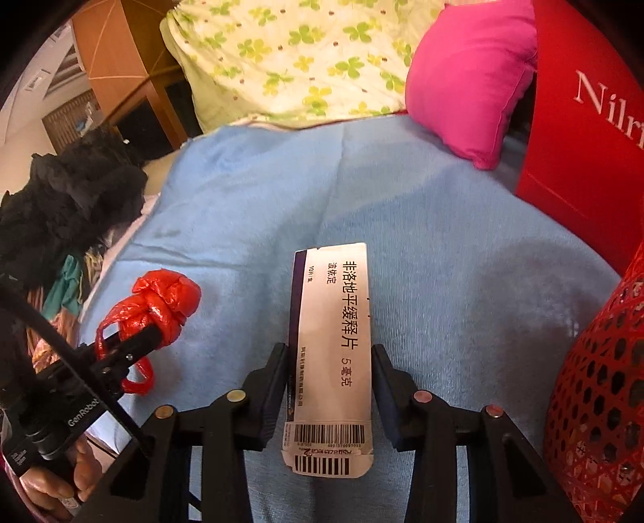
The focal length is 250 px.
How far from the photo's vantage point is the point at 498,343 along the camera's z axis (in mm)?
147

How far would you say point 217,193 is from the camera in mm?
432

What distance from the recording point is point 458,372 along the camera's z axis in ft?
0.48

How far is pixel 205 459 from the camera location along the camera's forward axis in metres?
0.05

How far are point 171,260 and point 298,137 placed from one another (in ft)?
1.39

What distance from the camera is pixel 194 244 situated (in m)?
0.34

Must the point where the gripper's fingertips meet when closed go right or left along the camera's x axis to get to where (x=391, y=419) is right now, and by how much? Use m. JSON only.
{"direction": "right", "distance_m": 0.022}

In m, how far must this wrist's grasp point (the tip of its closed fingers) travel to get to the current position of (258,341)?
0.09

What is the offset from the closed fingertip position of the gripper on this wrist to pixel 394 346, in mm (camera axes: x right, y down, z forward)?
(48, 8, 40)

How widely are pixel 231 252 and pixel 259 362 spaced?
161 mm

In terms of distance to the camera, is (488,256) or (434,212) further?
(434,212)

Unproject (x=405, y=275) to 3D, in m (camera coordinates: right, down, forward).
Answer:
(0.068, -0.007, 0.204)

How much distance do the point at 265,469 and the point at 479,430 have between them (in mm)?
141

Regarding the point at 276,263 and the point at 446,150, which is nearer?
the point at 276,263

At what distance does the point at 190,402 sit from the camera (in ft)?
0.58

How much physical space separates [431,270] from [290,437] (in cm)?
17.2

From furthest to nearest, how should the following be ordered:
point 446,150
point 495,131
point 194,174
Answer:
point 194,174
point 446,150
point 495,131

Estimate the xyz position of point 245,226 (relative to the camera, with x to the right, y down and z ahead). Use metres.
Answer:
(-0.109, -0.079, 0.320)

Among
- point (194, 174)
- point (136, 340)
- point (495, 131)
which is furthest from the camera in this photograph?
point (194, 174)

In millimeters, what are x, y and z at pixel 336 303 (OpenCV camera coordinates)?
(5, 10, 124)

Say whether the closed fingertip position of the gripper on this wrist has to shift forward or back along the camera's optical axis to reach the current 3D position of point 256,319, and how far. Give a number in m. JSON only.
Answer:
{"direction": "forward", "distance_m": 0.083}

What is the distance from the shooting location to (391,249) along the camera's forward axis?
226mm

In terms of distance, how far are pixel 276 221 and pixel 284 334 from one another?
6.43 inches

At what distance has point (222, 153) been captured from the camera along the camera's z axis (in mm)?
536

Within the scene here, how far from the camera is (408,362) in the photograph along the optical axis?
16.0 centimetres

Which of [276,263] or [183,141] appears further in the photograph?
[183,141]

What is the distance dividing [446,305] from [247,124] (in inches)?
27.37
